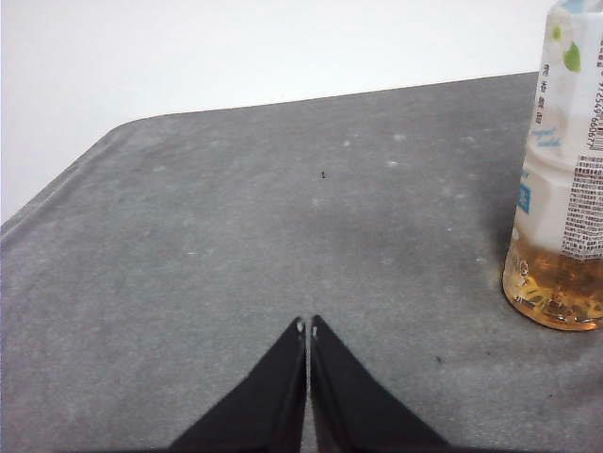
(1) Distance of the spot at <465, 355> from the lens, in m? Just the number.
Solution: 0.246
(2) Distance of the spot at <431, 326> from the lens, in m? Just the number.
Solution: 0.267
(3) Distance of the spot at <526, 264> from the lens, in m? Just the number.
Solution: 0.241
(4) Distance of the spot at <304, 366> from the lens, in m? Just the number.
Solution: 0.106
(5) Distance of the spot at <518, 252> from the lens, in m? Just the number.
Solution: 0.244
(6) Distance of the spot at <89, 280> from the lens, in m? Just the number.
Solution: 0.352
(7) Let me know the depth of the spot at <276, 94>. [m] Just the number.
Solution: 0.666
